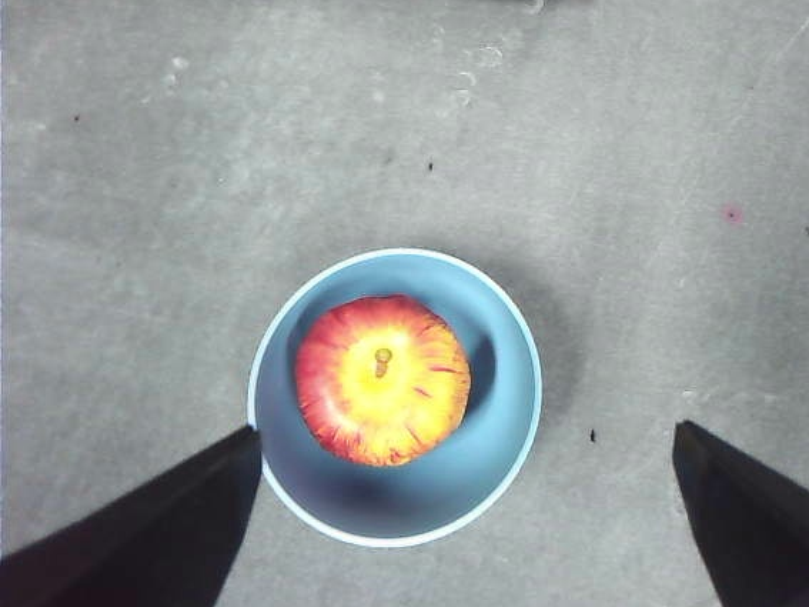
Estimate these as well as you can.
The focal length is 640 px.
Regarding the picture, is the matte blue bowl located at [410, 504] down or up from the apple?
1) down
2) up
1
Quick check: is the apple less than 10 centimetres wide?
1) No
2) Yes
2
